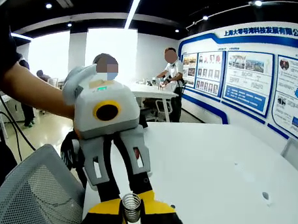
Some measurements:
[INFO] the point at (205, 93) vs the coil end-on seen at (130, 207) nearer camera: the coil end-on seen at (130, 207)
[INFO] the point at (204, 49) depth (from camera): 3192 mm
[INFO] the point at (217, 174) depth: 423 mm
